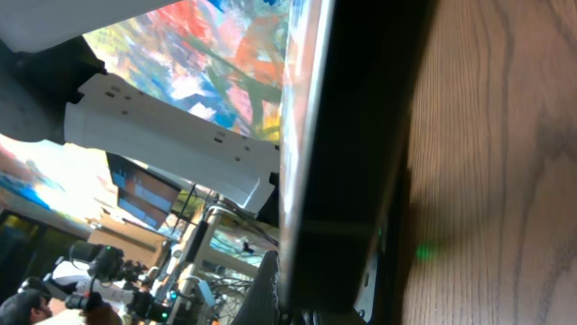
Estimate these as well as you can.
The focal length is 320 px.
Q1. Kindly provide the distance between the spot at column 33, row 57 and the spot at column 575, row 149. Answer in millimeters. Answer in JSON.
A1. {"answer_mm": 429}

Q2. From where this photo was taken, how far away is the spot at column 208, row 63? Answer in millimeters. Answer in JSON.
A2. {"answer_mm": 1050}

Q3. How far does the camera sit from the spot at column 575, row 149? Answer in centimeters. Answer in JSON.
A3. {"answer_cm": 24.8}

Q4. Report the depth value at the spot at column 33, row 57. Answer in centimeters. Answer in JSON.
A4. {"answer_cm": 24.4}

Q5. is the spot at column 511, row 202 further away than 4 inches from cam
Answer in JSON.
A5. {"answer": true}

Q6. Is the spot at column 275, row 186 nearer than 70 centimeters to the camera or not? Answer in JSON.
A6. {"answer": true}

